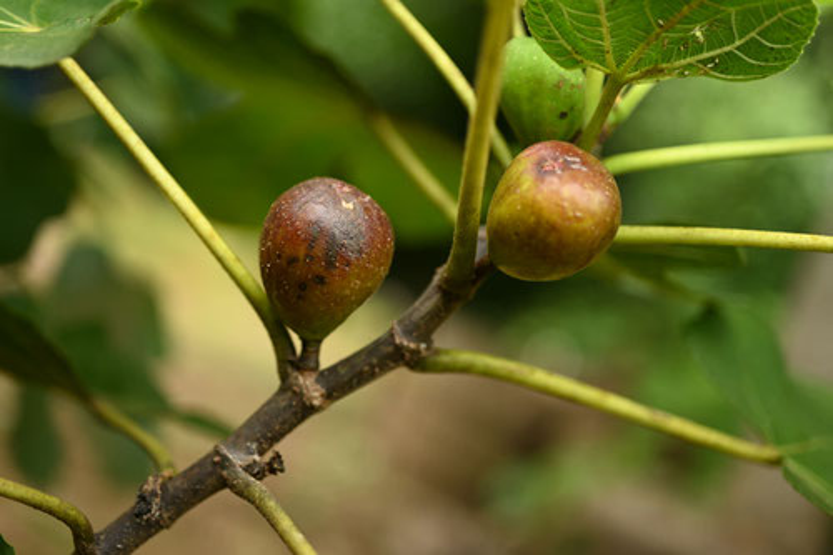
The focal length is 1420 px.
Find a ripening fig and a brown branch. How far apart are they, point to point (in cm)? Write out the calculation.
Ripening fig: pixel (324, 254), depth ≈ 36.6 cm
Brown branch: pixel (292, 414), depth ≈ 38.8 cm
Offset in the image plane ≈ 4.5 cm
Depth offset = 38.8 - 36.6 = 2.2 cm
Distance = √(offset in the image plane² + depth offset²) = √(4.5² + 2.2²) = 5.0 cm
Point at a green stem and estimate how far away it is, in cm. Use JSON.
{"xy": [597, 400], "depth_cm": 41.2}
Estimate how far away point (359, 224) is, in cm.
36.9
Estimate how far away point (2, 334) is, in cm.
43.0
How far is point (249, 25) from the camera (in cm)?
51.7
